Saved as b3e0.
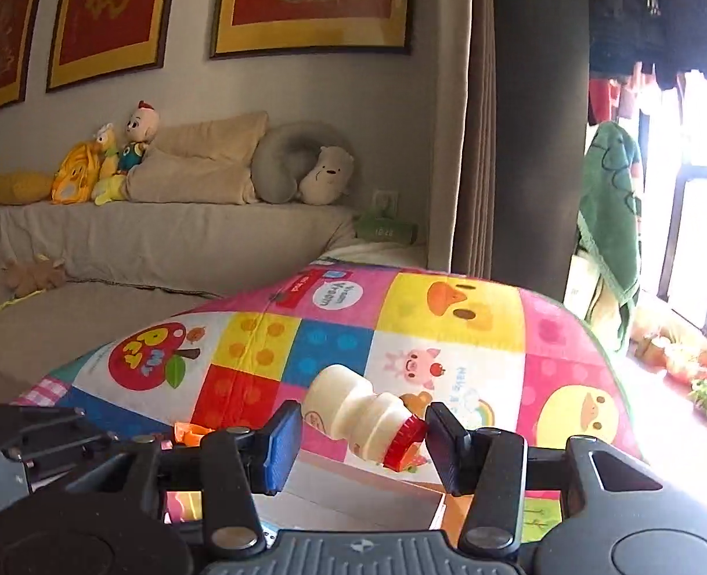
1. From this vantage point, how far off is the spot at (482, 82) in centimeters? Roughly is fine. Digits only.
73
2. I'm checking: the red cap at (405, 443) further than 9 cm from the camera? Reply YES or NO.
YES
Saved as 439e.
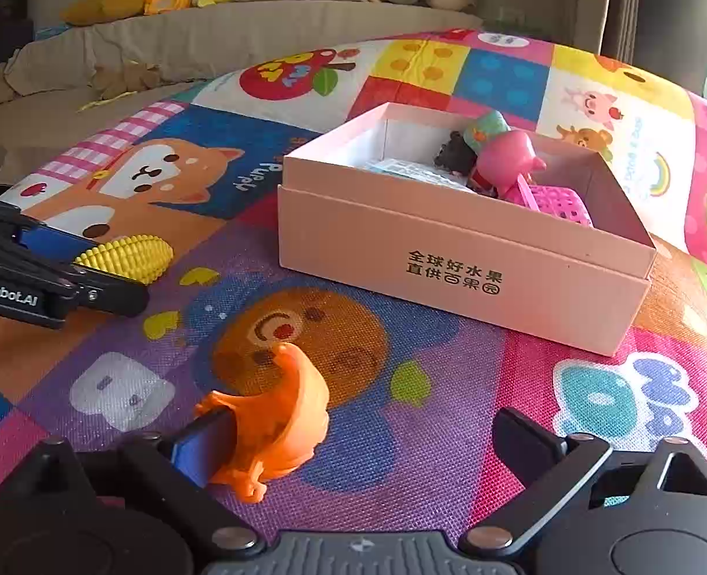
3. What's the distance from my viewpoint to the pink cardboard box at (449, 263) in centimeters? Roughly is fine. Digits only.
21
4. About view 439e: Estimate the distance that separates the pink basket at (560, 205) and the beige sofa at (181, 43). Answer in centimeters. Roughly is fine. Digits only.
146
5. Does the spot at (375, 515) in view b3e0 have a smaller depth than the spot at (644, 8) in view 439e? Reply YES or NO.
YES
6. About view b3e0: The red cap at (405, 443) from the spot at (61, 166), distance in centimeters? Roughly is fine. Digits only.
194
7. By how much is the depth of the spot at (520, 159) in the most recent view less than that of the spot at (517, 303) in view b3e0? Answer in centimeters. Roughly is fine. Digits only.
30
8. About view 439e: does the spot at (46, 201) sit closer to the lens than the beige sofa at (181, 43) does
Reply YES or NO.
YES
